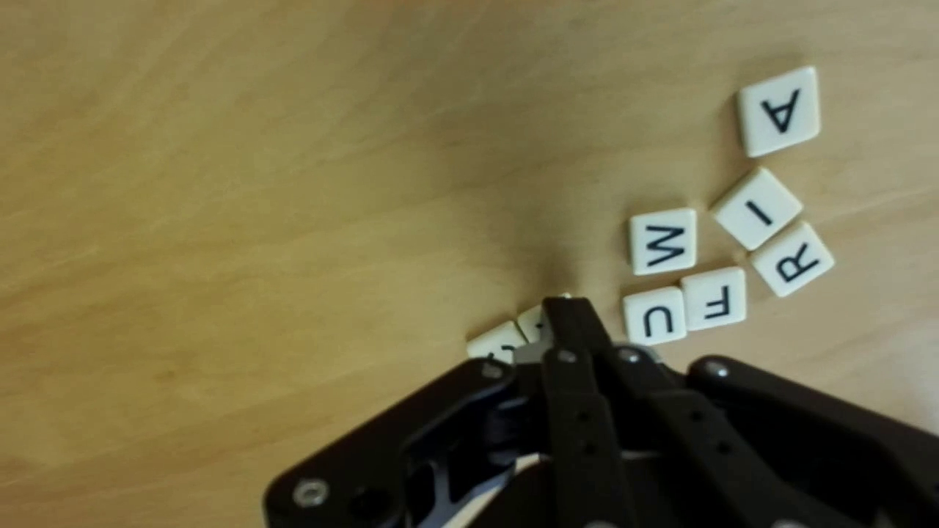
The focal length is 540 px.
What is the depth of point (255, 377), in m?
0.188
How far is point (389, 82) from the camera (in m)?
0.141
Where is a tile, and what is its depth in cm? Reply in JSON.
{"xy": [779, 111], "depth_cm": 14.0}
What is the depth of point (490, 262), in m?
0.166
